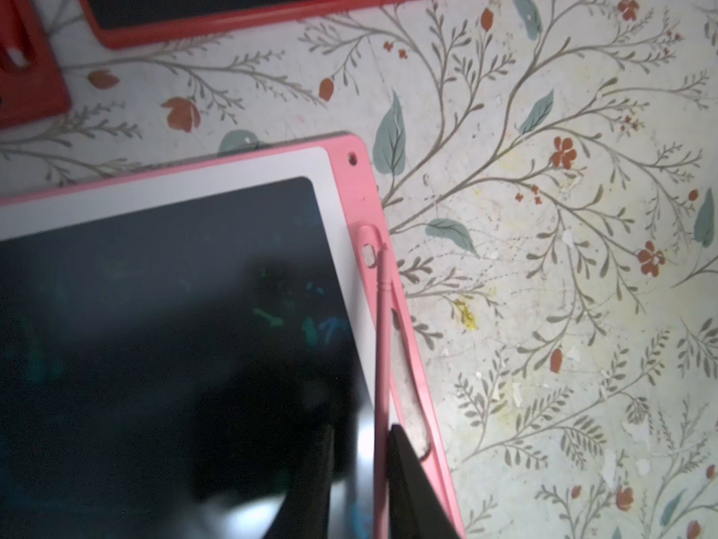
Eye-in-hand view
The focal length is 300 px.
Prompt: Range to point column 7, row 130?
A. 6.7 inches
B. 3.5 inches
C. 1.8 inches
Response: B

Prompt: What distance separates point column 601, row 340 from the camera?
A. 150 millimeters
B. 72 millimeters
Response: A

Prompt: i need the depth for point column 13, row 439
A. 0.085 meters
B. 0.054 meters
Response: A

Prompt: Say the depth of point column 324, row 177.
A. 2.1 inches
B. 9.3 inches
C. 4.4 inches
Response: C

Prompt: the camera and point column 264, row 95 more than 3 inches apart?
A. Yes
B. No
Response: A

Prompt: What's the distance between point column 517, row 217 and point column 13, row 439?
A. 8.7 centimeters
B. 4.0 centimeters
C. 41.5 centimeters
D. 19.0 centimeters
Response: D

